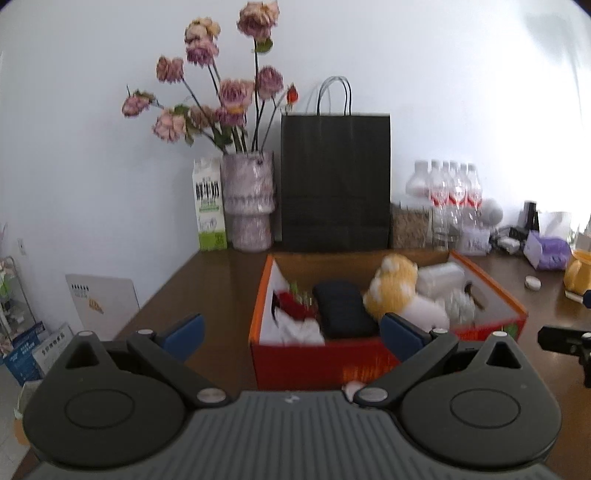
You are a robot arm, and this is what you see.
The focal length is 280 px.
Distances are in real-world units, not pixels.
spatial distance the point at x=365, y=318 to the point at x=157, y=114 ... 787 millimeters.
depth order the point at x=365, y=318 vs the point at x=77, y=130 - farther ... The point at x=77, y=130.
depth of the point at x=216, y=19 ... 580 millimeters.
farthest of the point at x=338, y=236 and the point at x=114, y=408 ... The point at x=338, y=236.
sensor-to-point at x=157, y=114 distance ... 692 millimeters.
